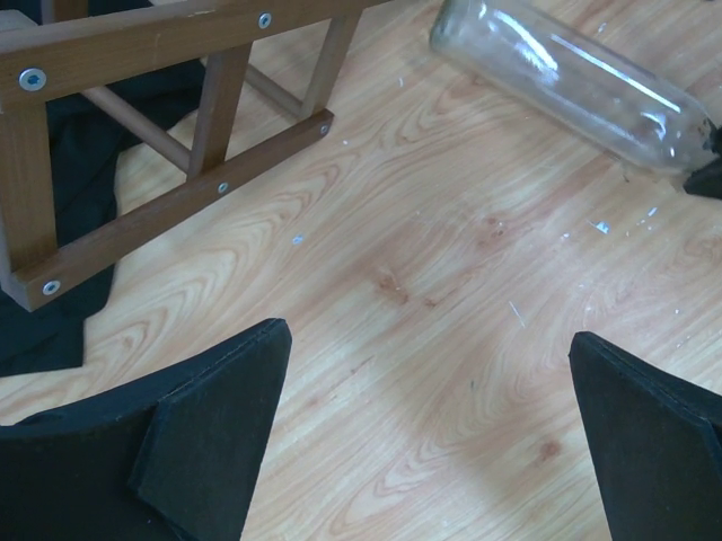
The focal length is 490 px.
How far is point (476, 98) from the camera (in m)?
0.378
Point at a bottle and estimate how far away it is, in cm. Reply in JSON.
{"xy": [575, 85], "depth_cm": 37.3}
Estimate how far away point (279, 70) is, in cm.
37.7
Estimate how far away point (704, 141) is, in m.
0.343
